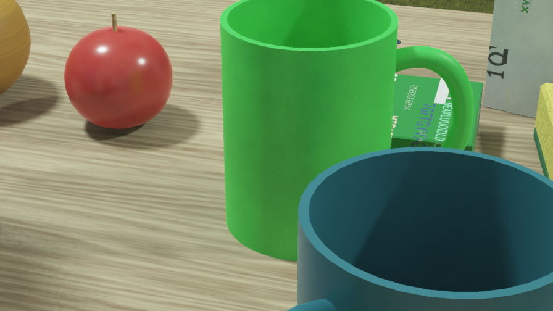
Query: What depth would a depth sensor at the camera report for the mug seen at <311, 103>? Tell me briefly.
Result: About 15.3 inches from the camera.
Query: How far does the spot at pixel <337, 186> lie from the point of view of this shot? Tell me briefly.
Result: Around 12.0 inches.
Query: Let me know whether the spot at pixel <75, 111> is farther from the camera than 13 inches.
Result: yes
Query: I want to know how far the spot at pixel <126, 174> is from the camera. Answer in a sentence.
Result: Its depth is about 19.6 inches.
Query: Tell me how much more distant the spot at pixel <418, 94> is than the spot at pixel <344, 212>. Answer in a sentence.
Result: It's 8.3 inches farther away.
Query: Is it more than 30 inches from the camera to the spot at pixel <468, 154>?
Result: no
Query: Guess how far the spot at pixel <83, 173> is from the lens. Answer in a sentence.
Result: The depth is 19.6 inches.
